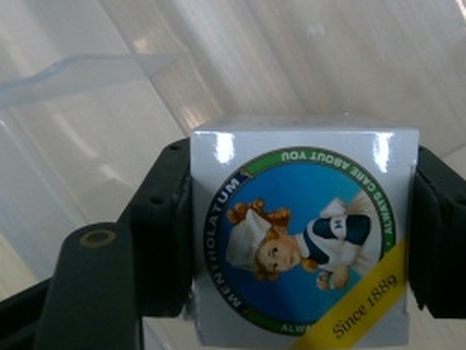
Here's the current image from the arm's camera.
What's the distance from my viewpoint to the white Mentholatum box at pixel (304, 178)? Roughly is fine. Don't use digits. eight centimetres
Give me the width of the round printed sticker at pixel (300, 221), please. Roughly is fine. Don't use digits. four centimetres
